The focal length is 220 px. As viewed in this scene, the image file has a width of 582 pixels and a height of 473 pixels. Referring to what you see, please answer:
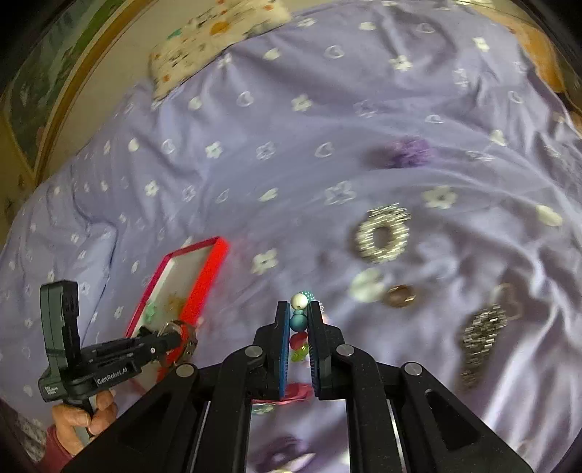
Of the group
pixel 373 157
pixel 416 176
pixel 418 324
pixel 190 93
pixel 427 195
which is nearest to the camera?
pixel 418 324

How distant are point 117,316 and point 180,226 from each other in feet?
1.029

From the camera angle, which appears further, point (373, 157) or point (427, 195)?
point (373, 157)

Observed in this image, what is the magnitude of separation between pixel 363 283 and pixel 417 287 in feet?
0.181

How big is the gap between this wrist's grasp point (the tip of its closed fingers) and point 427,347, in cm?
11.1

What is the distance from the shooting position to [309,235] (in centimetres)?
29.2

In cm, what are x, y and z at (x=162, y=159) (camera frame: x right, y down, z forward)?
(-37.2, -24.9, 50.7)

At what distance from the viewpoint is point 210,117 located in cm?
47.1

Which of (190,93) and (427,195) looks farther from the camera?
(190,93)

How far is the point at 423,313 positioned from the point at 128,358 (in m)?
0.257

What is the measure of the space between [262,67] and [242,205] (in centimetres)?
34.6

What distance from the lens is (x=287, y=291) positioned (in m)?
0.253

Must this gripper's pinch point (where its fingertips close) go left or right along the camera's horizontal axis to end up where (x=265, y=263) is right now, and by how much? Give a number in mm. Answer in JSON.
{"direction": "left", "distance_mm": 42}

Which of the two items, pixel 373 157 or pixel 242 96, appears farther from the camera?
pixel 242 96

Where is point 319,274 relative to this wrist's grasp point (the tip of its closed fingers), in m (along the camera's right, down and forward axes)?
(0.025, -0.009, 0.118)

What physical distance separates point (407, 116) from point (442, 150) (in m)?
0.136

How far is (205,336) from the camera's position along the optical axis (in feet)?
0.874

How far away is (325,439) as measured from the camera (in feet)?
0.403

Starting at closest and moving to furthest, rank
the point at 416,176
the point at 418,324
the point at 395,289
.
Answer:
the point at 418,324, the point at 395,289, the point at 416,176

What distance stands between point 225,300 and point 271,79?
0.483 m

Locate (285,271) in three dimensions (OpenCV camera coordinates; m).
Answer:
(-0.012, 0.027, 0.273)

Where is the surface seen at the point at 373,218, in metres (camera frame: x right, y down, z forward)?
(0.091, -0.036, 0.252)

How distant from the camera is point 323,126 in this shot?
0.432 m

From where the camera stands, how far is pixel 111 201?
603 mm

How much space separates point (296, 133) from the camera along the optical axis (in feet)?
1.488

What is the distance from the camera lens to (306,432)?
5.25 inches

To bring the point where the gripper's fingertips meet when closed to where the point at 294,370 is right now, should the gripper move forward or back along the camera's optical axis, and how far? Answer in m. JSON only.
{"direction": "forward", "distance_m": 0.056}
